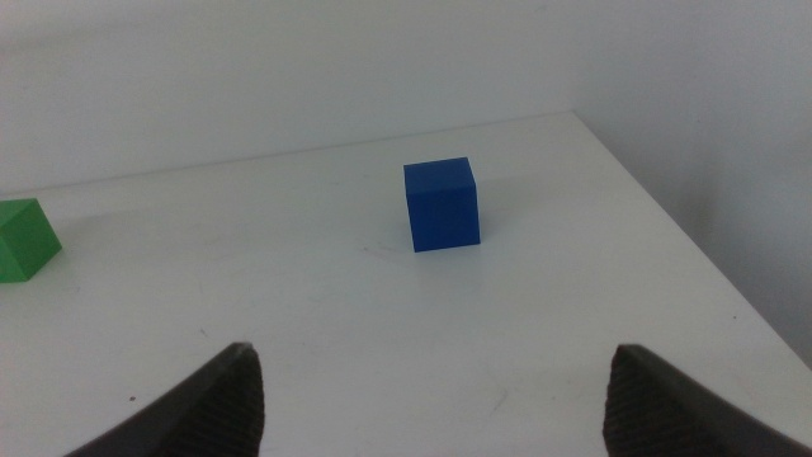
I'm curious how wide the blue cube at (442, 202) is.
5.1 centimeters.
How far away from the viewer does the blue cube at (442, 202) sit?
41.2 centimeters.
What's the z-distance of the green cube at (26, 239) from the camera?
46.9 centimeters.
